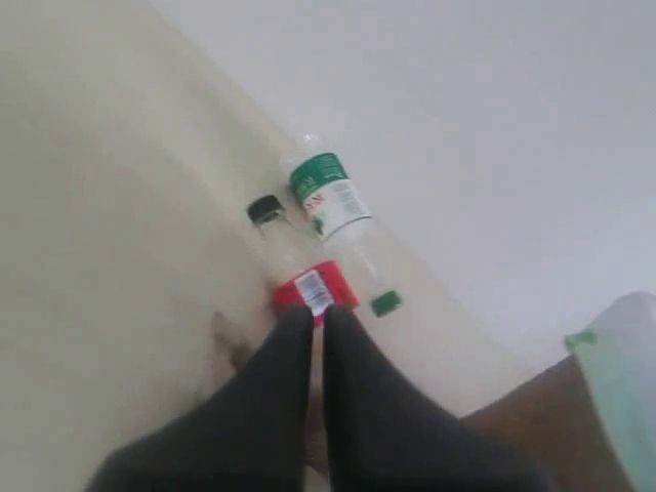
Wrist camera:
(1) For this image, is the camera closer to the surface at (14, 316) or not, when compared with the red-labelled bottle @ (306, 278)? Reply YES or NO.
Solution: YES
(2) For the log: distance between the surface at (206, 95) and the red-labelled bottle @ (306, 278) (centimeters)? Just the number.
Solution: 27.2
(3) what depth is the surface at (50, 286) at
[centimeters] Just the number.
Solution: 29.5
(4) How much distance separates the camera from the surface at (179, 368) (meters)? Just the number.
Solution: 0.328
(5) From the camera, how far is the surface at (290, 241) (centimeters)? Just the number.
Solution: 52.7
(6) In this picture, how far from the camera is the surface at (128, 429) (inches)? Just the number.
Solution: 11.0
